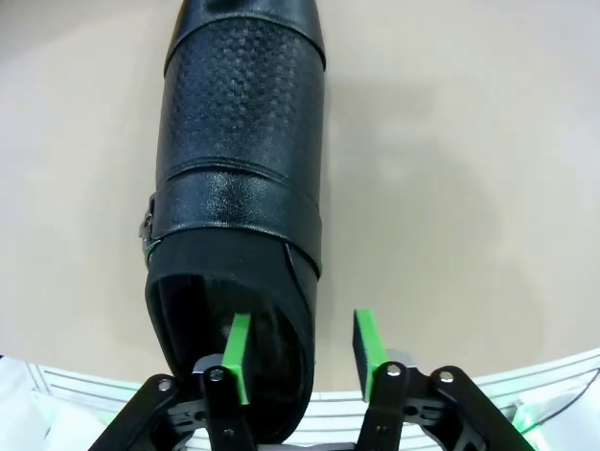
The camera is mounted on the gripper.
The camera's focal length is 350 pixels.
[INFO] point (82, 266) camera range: 22.4 centimetres
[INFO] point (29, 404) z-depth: 46.1 centimetres
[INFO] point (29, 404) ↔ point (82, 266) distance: 53.8 centimetres
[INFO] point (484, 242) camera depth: 20.4 centimetres
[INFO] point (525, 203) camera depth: 19.5 centimetres
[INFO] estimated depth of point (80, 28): 17.5 centimetres
